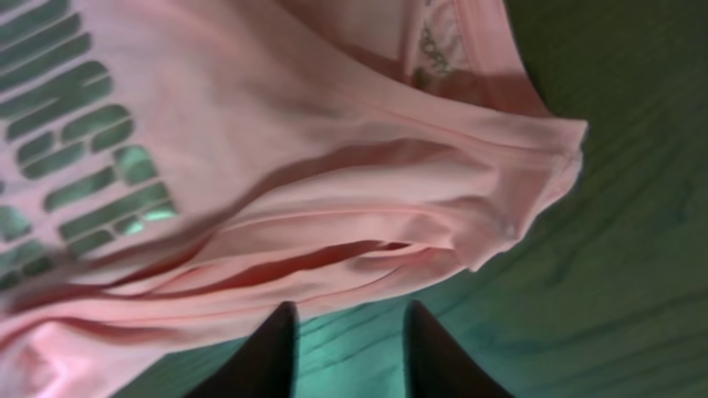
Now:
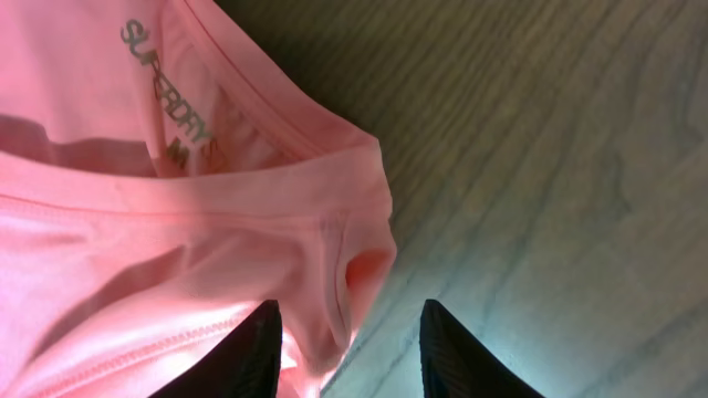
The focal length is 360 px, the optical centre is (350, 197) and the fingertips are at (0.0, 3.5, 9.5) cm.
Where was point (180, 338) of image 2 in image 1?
[386, 206]
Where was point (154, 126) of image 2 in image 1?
[413, 53]
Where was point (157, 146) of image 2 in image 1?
[412, 68]
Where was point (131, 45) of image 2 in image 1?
out of view
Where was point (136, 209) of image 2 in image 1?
[385, 107]
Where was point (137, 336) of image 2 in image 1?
[358, 195]
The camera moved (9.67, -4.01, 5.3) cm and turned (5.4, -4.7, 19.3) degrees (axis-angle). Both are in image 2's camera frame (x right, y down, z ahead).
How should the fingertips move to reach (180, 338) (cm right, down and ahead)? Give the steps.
Match in image 1: (386, 206)
Lens distortion: small
Corrected for the turn = (386, 206) rotated by (-5.4, 4.7, -19.3) degrees = (423, 222)
Disparity in x = 423 - 180 = 243 px
Pixels from centre = 423 - 350 = 73 px
Depth = (focal length × move right - pixels from centre × move ahead) / disparity = (360 × 9.67 - 73 × 5.3) / 243 = (3481.2 - 386.9) / 243 = 3094.3 / 243 = 12.7 cm
Right of the camera = (x - centre x) × depth / focal length = (180 - 350) × 12.7 / 360 = -6.0 cm
Down from the camera = (y - centre y) × depth / focal length = (338 - 197) × 12.7 / 360 = 5.0 cm
From the fingertips = (right, down, depth) - fingertips = (-6.0, 5.0, 12.7) - (0.0, 3.5, 9.5) = (-6.0, 1.5, 3.2) cm
Between the fingers? no
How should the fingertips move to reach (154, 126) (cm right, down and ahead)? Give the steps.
Match in image 1: (413, 53)
Lens distortion: small
Corrected for the turn = (413, 53) rotated by (-5.4, 4.7, -19.3) degrees = (396, 72)
Disparity in x = 396 - 154 = 242 px
Pixels from centre = 396 - 350 = 46 px
Depth = (focal length × move right - pixels from centre × move ahead) / disparity = (360 × 9.67 - 46 × 5.3) / 242 = (3481.2 - 243.8) / 242 = 3237.4 / 242 = 13.4 cm
Right of the camera = (x - centre x) × depth / focal length = (154 - 350) × 13.4 / 360 = -7.3 cm
Down from the camera = (y - centre y) × depth / focal length = (126 - 197) × 13.4 / 360 = -2.6 cm
From the fingertips = (right, down, depth) - fingertips = (-7.3, -2.6, 13.4) - (0.0, 3.5, 9.5) = (-7.3, -6.1, 3.9) cm
Between the fingers? no
